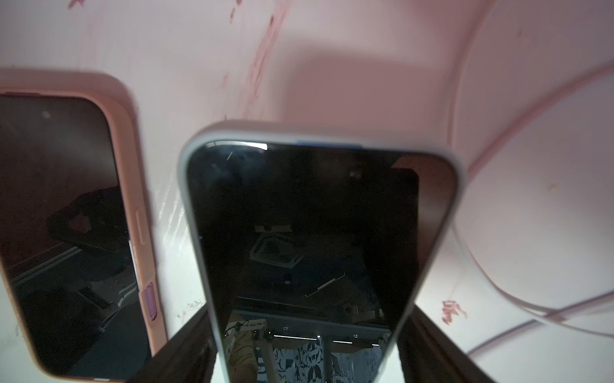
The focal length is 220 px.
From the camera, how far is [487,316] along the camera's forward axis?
129 mm

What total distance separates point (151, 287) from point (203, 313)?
2.32 inches

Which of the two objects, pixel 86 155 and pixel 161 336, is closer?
pixel 86 155

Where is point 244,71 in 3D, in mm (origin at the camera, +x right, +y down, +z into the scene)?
(-27, -49, 96)

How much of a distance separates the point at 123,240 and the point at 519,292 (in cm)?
21.4

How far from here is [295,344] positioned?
91mm

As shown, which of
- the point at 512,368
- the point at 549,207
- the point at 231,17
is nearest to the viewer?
the point at 231,17

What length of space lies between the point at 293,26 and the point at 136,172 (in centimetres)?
9.7

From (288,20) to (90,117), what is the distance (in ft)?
0.30

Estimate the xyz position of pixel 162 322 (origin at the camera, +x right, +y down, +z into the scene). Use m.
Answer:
(-0.084, 0.072, 0.129)

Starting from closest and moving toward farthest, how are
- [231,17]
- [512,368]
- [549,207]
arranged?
[231,17], [549,207], [512,368]

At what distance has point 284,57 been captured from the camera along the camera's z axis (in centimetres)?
9.5

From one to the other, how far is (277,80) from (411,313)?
0.339 feet

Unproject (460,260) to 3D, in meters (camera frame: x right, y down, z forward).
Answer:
(0.083, 0.035, 0.120)

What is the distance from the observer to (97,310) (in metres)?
0.12

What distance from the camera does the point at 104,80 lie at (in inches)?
3.79

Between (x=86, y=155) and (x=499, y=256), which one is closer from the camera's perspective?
(x=86, y=155)

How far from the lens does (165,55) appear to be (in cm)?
9.4

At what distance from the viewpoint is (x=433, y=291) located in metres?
0.12

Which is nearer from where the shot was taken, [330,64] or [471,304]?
[330,64]

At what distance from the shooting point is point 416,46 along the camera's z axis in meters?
0.09

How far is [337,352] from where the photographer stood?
93mm
